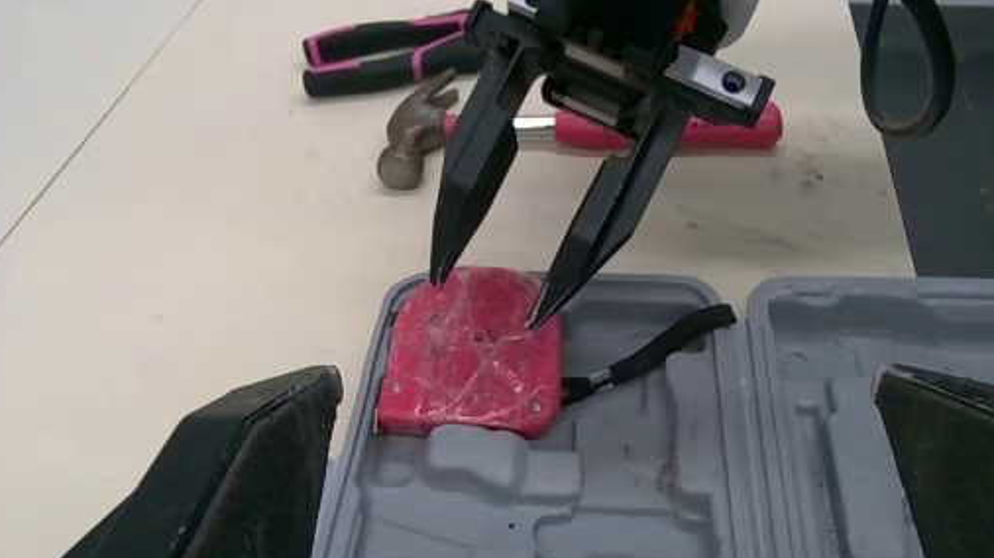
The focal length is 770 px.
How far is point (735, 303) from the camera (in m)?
0.286
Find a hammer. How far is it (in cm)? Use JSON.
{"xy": [417, 140], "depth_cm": 35.0}
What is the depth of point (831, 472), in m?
0.224
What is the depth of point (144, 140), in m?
0.388
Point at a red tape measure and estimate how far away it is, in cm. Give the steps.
Pixel: (472, 358)
Edges: (388, 349), (561, 352)
Apparent size = √((561 - 388)² + (352 - 349)²) = 173 px
True size ≈ 5.8 cm
Depth = focal length · true size / apparent size = 770 · 5.8 / 173 = 25.8 cm
